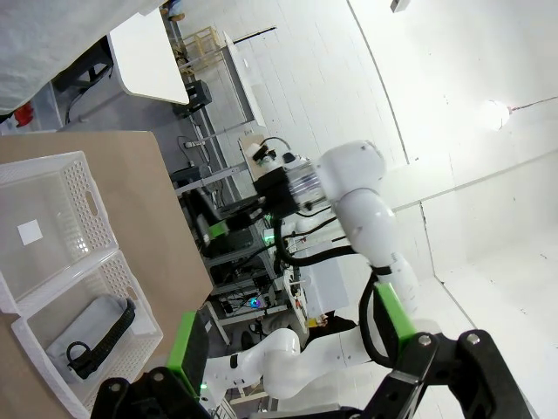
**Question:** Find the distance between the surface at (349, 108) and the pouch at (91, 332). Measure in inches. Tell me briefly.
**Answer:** The surface at (349, 108) and the pouch at (91, 332) are 156.5 in apart.

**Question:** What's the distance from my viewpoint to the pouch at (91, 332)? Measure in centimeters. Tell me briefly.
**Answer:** In camera coordinates, the pouch at (91, 332) has a depth of 48.3 cm.

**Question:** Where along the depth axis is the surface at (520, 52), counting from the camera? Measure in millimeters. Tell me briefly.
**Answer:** From where the picture was taken, the surface at (520, 52) is about 3207 mm away.

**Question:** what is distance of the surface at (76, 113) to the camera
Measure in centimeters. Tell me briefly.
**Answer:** The distance between the lens and the surface at (76, 113) is 163.7 cm.

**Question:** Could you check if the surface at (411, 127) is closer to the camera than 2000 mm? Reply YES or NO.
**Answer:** NO

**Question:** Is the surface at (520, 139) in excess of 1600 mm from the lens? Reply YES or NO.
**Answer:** YES

